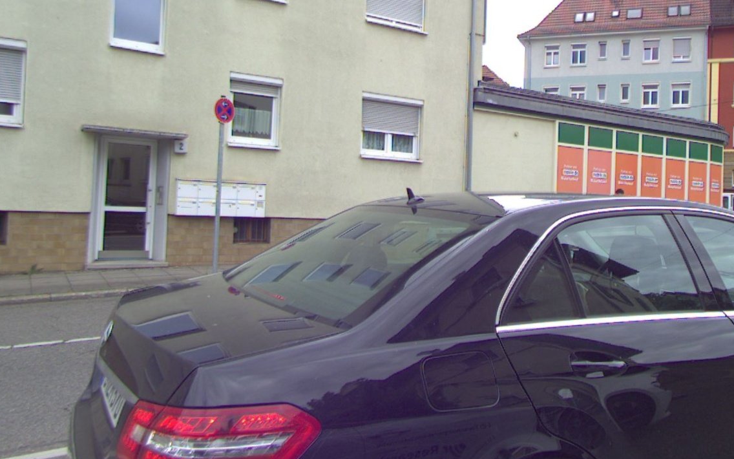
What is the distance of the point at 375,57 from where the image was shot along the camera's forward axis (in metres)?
14.1

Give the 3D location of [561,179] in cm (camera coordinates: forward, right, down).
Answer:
(1712, 537, -131)

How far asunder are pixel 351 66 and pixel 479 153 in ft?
13.3

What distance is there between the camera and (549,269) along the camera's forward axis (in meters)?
3.49

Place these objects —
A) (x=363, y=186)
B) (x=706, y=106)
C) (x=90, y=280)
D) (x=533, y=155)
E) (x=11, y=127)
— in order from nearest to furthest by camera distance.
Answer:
(x=90, y=280) → (x=11, y=127) → (x=363, y=186) → (x=533, y=155) → (x=706, y=106)

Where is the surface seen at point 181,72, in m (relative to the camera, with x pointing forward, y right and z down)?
(12.17, -3.48, -2.85)

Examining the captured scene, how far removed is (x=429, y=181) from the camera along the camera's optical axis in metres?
15.0

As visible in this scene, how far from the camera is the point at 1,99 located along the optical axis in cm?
1108

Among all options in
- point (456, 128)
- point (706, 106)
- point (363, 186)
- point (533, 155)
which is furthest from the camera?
point (706, 106)

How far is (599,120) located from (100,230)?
43.3 feet

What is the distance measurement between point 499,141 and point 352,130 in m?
4.24

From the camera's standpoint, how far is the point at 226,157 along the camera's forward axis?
12.7m

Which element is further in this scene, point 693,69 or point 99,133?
point 693,69

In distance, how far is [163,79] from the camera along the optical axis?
39.4ft

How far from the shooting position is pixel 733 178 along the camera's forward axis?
4581cm

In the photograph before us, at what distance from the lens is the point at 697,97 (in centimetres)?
4622

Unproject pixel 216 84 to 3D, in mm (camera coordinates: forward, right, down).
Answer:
(12476, -2906, -2717)

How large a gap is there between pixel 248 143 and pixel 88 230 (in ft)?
10.7

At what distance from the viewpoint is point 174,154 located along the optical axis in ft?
40.1

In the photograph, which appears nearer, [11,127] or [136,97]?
[11,127]

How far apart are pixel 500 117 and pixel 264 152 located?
6354 millimetres

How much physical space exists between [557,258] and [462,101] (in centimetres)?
1231

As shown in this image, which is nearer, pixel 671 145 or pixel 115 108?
pixel 115 108
